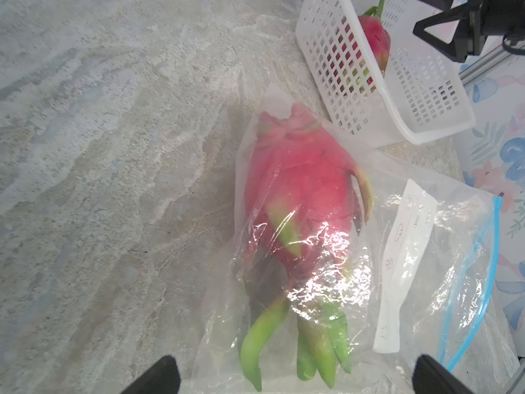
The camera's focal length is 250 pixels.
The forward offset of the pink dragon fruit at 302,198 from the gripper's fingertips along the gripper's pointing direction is 9.5 centimetres.
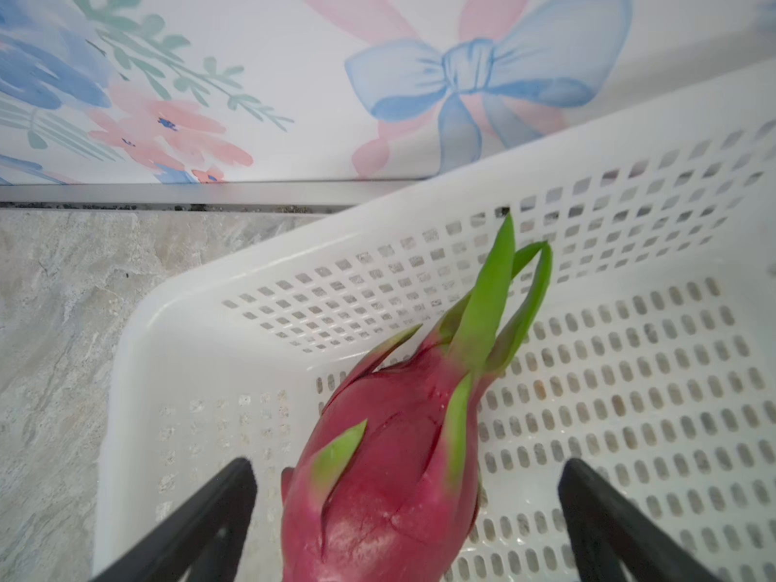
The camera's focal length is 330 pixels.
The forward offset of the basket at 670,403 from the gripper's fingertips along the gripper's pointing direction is 7.3 centimetres.
